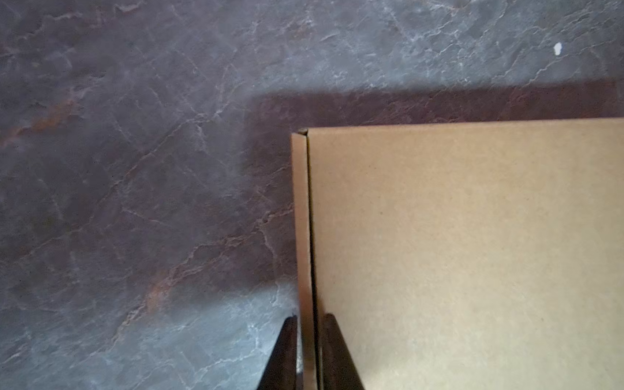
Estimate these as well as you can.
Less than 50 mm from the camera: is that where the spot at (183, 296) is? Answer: nope
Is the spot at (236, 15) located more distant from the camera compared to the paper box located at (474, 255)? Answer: yep
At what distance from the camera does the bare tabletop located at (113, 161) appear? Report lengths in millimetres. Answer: 128 mm
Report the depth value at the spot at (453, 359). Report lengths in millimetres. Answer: 107 mm
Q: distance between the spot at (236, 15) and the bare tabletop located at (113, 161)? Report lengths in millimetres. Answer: 99 mm
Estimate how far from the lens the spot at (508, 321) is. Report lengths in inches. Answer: 4.3 in
